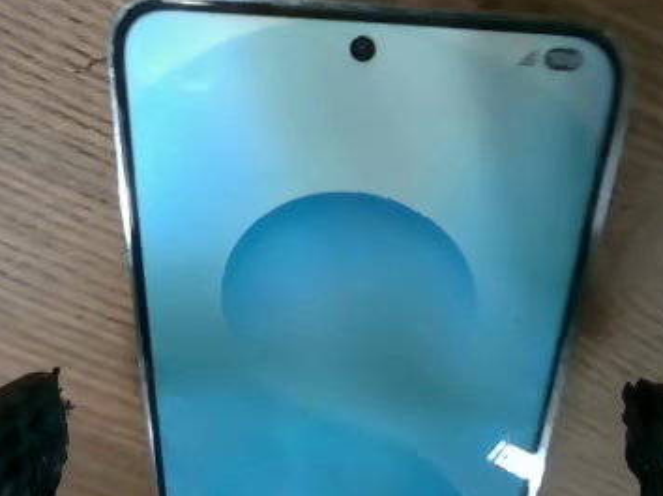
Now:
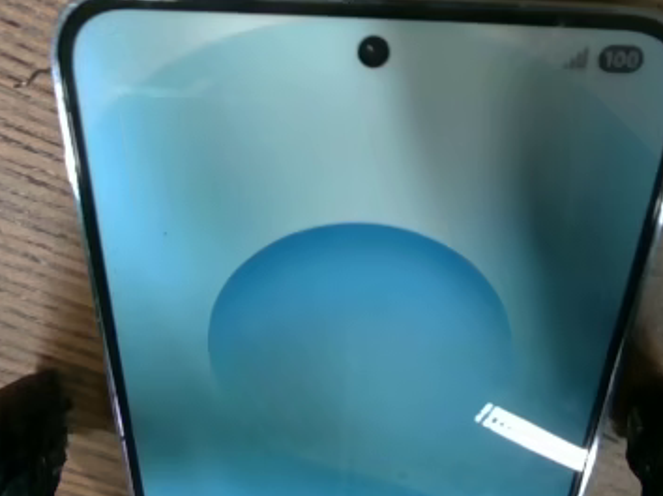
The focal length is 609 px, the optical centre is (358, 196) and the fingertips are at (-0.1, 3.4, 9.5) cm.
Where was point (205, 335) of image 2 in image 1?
[219, 280]
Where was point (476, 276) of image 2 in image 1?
[448, 240]
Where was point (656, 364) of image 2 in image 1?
[617, 339]
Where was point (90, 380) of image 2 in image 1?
[119, 330]
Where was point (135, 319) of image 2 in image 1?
[161, 265]
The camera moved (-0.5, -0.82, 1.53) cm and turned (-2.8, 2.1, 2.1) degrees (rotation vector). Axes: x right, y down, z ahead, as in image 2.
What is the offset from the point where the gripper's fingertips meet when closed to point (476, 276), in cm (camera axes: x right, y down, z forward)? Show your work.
Match in image 1: (448, 240)
Lens distortion: small
Corrected for the turn = (448, 240) rotated by (2.8, -2.1, -2.1) degrees = (426, 207)
Shift in y = 207 - 276 = -69 px
Pixels from centre = 207 - 196 = 11 px
Depth = (focal length * move down - pixels from centre * move ahead) / shift = (609 * (-0.82) - 11 * 1.53) / (-69) = (-499.38 - 16.83) / (-69) = -516.21 / (-69) = 7.5 cm
Right of the camera = (x - centre x) * depth / focal length = (476 - 358) * 7.5 / 609 = 1.5 cm
Down from the camera = (y - centre y) * depth / focal length = (276 - 196) * 7.5 / 609 = 1.0 cm
From the fingertips = (right, down, depth) - fingertips = (1.5, 1.0, 7.5) - (-0.1, 3.4, 9.5) = (1.6, -2.4, -2.0) cm
Is that point where the fingertips would close? no
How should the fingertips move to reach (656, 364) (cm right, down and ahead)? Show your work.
Match in image 1: (617, 339)
Lens distortion: small
Corrected for the turn = (617, 339) rotated by (2.8, -2.1, -2.1) degrees = (593, 297)
Shift in y = 297 - 364 = -67 px
Pixels from centre = 297 - 196 = 101 px
Depth = (focal length * move down - pixels from centre * move ahead) / shift = (609 * (-0.82) - 101 * 1.53) / (-67) = (-499.38 - 154.53) / (-67) = -653.91 / (-67) = 9.8 cm
Right of the camera = (x - centre x) * depth / focal length = (656 - 358) * 9.8 / 609 = 4.8 cm
Down from the camera = (y - centre y) * depth / focal length = (364 - 196) * 9.8 / 609 = 2.7 cm
From the fingertips = (right, down, depth) - fingertips = (4.8, 2.7, 9.8) - (-0.1, 3.4, 9.5) = (4.9, -0.7, 0.3) cm
Is that point where the fingertips would close? maybe
